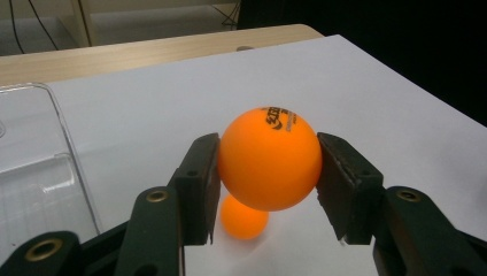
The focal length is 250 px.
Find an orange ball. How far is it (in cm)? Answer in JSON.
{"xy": [269, 152], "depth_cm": 7.1}
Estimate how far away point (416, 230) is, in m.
0.053
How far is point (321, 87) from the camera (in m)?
0.401
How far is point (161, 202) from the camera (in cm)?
6.3
